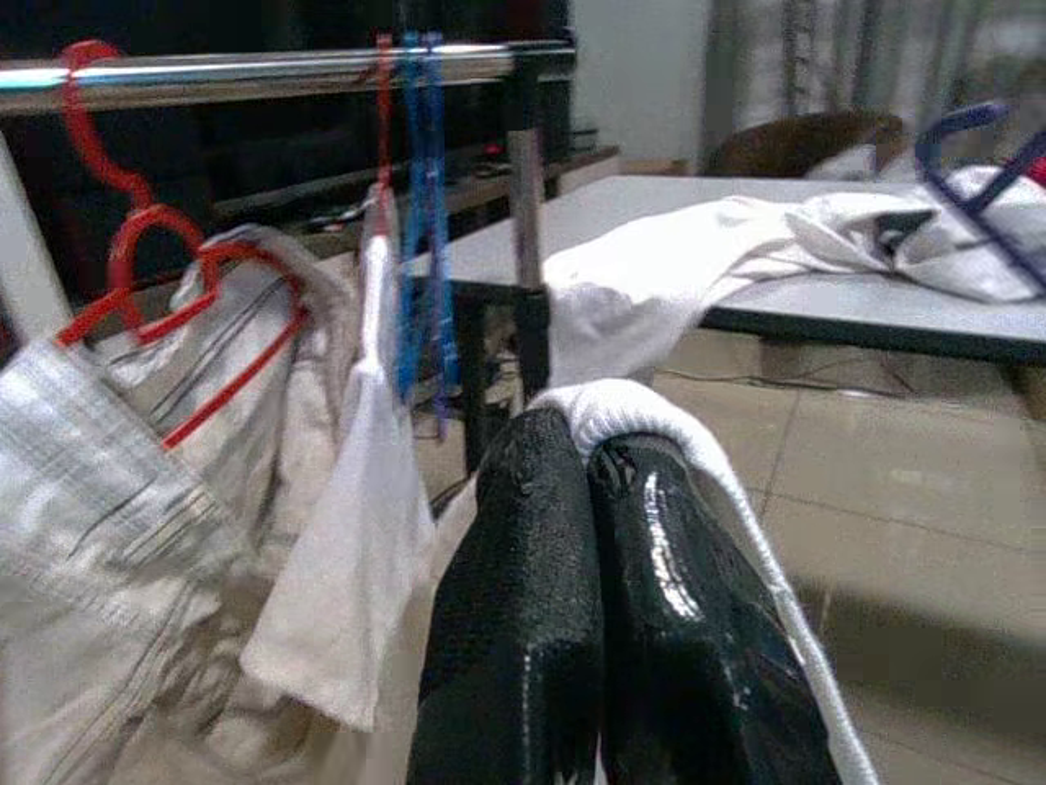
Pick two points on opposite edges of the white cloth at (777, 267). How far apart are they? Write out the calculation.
True span ~ 34.5 cm
Endpoints: (550, 311), (968, 231)
Apparent span = sqrt((968 - 550)**2 + (311 - 231)**2) = 426 px
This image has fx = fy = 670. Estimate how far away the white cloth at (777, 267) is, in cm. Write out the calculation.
Depth = focal length * true span / apparent span = 670 * 34.5 / 426 = 54.3 cm
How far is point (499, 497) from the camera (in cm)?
7.3
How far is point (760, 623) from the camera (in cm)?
6.3
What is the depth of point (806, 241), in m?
0.600
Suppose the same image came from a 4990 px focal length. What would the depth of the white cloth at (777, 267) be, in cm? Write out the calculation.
Depth = focal length * true span / apparent span = 4990 * 34.5 / 426 = 404.1 cm
